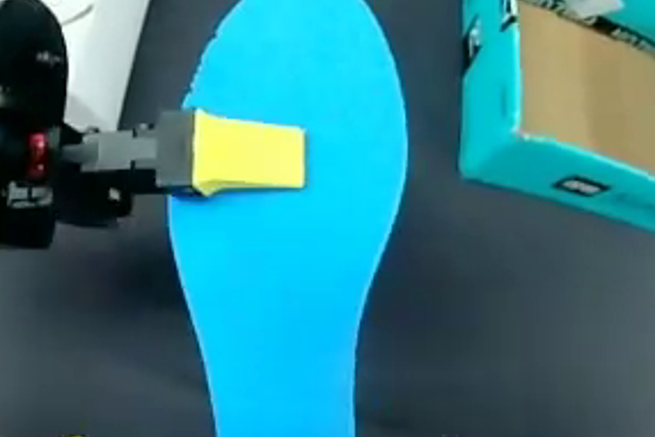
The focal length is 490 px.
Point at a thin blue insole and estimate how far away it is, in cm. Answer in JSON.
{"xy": [275, 266], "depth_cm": 17.6}
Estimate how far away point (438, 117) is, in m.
0.524
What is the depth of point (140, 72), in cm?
54.2
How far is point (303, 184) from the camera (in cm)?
17.3
